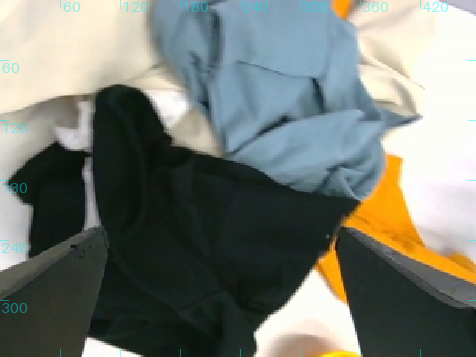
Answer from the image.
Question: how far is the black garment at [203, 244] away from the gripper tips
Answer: 7.4 inches

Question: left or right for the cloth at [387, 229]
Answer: right

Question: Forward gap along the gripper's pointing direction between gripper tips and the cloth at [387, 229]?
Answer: 7.9 inches

